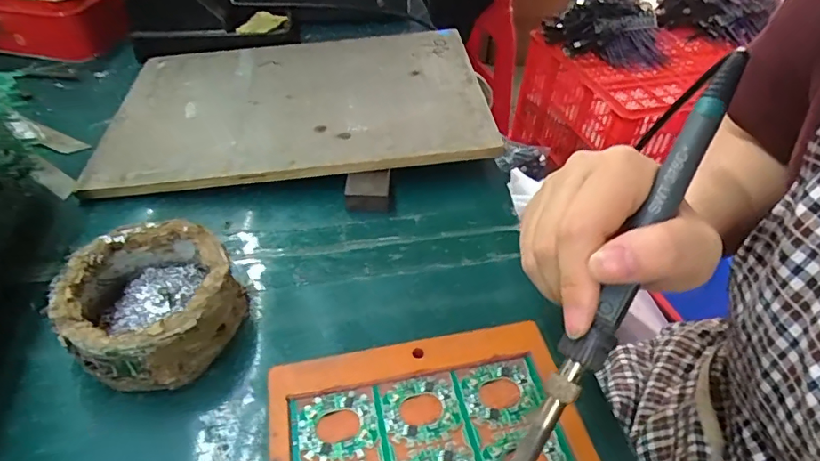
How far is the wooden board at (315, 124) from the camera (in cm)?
42.5
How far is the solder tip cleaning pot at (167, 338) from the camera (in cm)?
26.7
